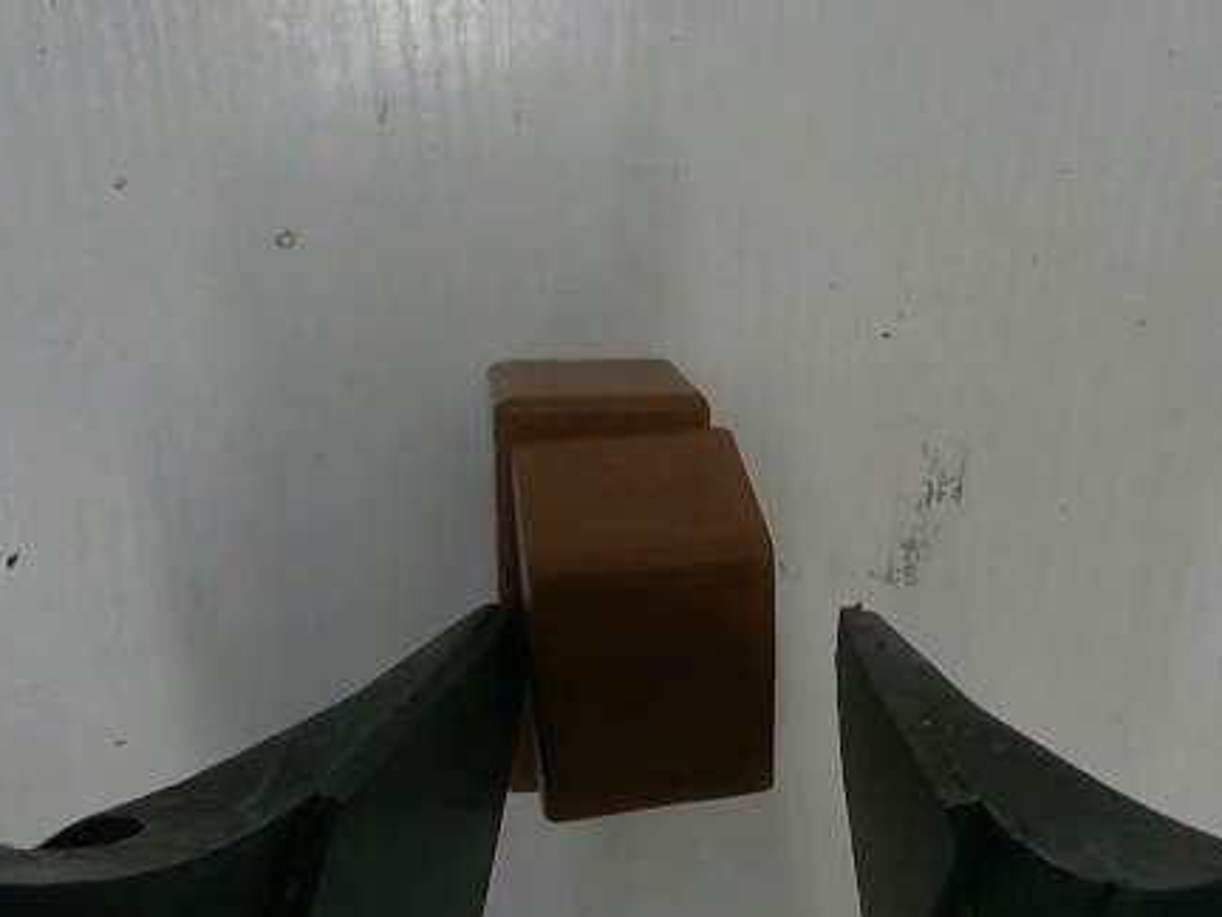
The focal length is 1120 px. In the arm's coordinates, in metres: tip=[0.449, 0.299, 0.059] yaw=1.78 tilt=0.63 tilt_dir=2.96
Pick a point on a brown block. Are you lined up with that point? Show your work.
Brown block: at (646, 553)
Where the gripper would land if lowered straight down: (674, 632)
Offset right in the picture ≈ -0.005 m
Offset up in the picture ≈ 0.018 m
Picture right, in the arm's axes = (cos(yaw), sin(yaw)) = (cos(1.78), sin(1.78)) = (-0.208, 0.978)
Picture up, in the arm's axes = (-sin(yaw), cos(yaw)) = (-0.978, -0.208)
Move = offset right × picture right + offset up × picture up = -0.005 × (-0.208, 0.978) + 0.018 × (-0.978, -0.208) = (-0.017, -0.009) m
Target = tip + move = (0.449, 0.299) + (-0.017, -0.009) = (0.432, 0.290) m
Length of the move = √((-0.017)² + (-0.009)²) = 0.019 m
Lined up (within 0.02 m)? 0.019 < 0.02, so yes
